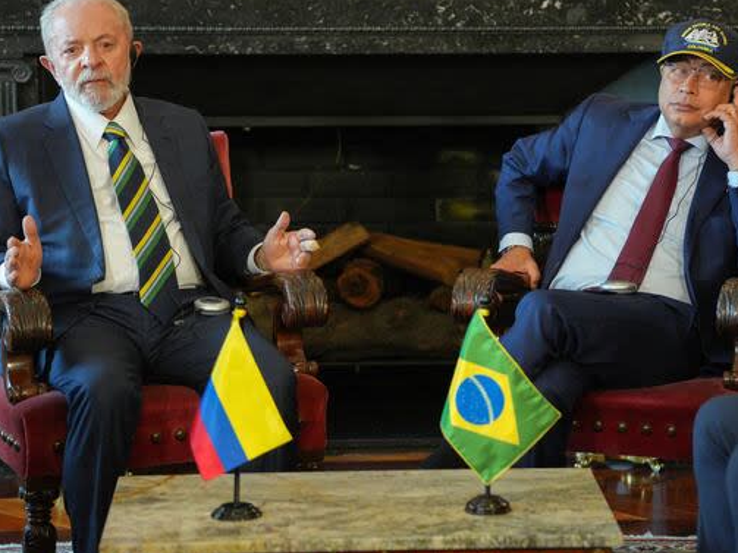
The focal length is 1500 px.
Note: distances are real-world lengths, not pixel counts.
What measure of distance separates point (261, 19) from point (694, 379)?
1739 mm

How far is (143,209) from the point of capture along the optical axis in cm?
322

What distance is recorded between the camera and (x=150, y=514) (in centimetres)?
230

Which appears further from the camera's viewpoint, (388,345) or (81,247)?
(388,345)

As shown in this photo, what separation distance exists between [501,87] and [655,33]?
62 centimetres

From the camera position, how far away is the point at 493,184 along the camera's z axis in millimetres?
5120

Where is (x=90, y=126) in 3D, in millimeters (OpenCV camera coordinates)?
(-607, -326, 3280)

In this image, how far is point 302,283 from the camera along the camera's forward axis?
3119 millimetres

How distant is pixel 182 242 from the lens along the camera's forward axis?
3267 mm

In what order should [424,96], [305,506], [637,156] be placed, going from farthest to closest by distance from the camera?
[424,96], [637,156], [305,506]

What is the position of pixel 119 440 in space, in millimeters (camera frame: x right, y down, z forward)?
(-466, 307, 2804)

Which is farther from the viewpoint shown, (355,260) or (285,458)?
(355,260)

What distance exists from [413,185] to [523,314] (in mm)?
2011

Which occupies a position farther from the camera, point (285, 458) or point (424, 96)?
point (424, 96)

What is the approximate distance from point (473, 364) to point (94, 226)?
1.11 metres

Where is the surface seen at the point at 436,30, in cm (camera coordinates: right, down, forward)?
(19, -70, 429)

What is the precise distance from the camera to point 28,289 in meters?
2.92

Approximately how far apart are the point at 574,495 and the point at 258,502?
1.66 ft

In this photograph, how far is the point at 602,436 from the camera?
119 inches

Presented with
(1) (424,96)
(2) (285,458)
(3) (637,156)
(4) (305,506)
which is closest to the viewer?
(4) (305,506)

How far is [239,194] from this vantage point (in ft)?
16.6

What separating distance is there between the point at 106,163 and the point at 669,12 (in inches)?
72.0

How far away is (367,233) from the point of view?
4994 millimetres
